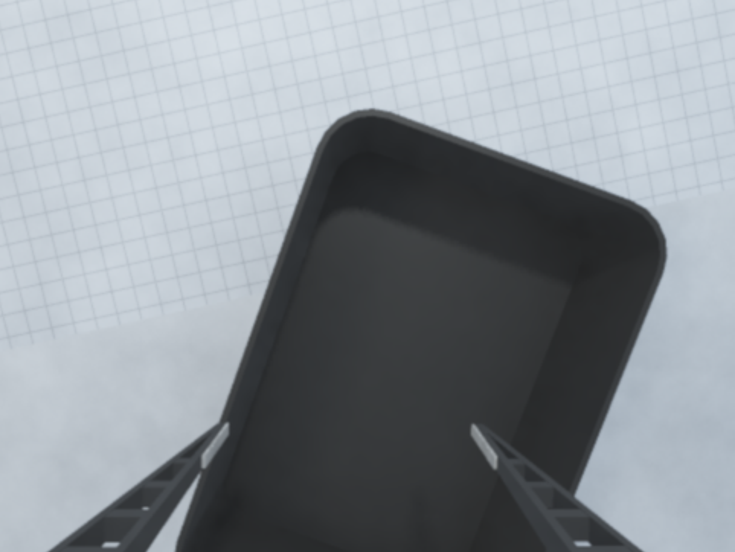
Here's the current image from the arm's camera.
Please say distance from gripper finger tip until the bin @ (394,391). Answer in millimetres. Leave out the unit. 88
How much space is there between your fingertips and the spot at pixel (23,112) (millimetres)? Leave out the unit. 272
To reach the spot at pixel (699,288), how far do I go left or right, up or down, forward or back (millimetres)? 218 to the right, 44 up and 80 forward
